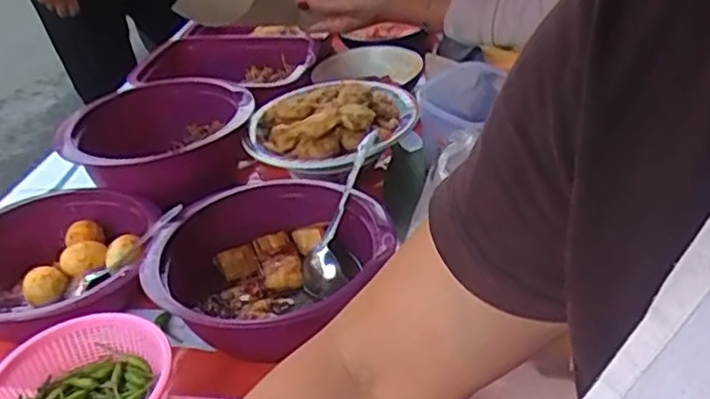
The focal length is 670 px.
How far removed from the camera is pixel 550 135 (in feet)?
0.79

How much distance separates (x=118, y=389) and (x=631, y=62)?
47.5cm

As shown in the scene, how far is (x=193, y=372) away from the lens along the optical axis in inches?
25.39

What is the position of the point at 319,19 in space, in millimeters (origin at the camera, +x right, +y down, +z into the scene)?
(-38, -191, 711)

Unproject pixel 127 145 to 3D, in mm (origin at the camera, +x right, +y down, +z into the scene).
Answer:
(-314, -75, 928)

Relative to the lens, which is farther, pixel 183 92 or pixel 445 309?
pixel 183 92

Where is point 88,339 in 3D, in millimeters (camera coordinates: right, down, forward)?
(-221, 117, 562)

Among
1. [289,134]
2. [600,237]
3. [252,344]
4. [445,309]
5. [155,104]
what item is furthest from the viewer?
[155,104]

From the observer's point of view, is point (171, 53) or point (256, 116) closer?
point (256, 116)

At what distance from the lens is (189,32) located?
113.5 centimetres

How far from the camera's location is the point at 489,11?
0.63 m

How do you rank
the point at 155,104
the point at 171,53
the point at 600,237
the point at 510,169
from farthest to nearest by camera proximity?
the point at 171,53 > the point at 155,104 > the point at 510,169 > the point at 600,237

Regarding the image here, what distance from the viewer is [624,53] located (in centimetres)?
20.8

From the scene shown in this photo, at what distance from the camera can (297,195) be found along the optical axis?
72.3 centimetres

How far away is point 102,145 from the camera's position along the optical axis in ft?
2.96

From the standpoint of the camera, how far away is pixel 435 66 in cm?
96.6

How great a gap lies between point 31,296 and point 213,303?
197 mm

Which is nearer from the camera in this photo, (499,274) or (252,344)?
(499,274)

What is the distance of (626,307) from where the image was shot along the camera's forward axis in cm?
23.0

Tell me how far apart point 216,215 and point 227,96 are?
239 millimetres

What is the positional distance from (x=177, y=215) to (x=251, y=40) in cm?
46.6

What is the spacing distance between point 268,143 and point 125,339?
0.31 meters

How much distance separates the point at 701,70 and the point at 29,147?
104.50 inches
